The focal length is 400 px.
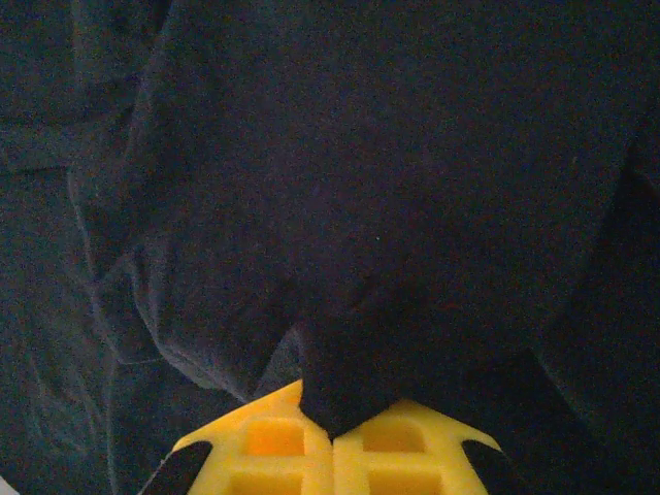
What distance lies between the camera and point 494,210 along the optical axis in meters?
0.09

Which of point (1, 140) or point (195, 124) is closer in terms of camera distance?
point (195, 124)

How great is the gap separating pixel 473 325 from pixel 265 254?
0.07m

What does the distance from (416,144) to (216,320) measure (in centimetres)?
8.7

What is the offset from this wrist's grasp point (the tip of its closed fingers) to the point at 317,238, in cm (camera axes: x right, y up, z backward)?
(-0.5, 3.7, -2.7)

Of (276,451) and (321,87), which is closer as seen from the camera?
(276,451)

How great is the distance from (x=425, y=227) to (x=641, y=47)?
0.06 meters

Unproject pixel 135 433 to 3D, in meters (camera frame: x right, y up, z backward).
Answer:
(-0.099, -0.095, -0.200)

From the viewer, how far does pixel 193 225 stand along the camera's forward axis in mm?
151

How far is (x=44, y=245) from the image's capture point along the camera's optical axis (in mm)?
259

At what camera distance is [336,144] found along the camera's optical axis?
0.374ft

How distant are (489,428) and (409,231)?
0.185ft

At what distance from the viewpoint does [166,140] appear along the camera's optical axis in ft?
0.48

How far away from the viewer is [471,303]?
96 millimetres

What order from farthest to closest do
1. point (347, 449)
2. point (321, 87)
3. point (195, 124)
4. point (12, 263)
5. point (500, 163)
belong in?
point (12, 263)
point (195, 124)
point (321, 87)
point (500, 163)
point (347, 449)

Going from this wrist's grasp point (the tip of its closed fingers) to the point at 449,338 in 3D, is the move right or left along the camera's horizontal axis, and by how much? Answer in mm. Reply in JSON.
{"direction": "right", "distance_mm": 27}

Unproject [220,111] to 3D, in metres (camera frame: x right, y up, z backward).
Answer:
(-0.039, 0.045, -0.136)

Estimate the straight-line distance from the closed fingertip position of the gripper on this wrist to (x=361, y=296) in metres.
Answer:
0.03

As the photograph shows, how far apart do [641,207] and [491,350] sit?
4.4cm

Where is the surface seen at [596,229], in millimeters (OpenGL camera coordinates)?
(57, 3, -86)

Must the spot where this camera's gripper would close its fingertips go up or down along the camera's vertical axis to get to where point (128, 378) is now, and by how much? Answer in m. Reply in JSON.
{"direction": "down", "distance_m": 0.032}

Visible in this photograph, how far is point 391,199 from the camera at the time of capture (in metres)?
0.10

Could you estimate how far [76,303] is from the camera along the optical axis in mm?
241

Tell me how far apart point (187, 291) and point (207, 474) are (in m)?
0.10

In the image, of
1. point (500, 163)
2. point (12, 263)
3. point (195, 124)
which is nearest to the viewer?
point (500, 163)

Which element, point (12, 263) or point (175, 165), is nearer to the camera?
point (175, 165)

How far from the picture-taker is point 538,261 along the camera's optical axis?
91 mm
